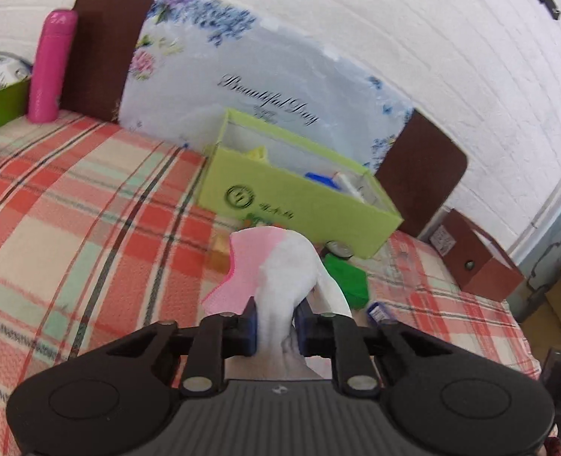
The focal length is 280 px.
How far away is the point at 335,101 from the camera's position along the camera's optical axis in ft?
1.405

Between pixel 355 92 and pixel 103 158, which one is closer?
pixel 103 158

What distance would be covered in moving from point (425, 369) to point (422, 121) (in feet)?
1.707

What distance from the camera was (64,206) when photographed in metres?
0.233

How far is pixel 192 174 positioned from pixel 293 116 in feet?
0.627

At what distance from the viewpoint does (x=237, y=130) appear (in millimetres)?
431

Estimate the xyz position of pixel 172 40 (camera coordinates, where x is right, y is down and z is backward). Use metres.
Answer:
(-0.166, -0.292, -0.337)

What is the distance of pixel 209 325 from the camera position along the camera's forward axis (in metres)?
0.090

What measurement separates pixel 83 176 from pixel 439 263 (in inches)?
27.04

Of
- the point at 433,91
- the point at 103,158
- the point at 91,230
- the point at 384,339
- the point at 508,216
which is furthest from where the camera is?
the point at 508,216

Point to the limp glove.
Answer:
(283, 266)

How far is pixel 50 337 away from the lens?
14.3 cm

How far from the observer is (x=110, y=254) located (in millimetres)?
228

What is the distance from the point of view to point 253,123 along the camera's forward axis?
429 mm

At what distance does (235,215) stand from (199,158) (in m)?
0.147

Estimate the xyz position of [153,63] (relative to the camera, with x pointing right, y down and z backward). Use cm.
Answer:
(-20.1, -26.3, -35.5)

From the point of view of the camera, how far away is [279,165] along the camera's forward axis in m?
0.475

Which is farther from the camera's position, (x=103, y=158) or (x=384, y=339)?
(x=103, y=158)
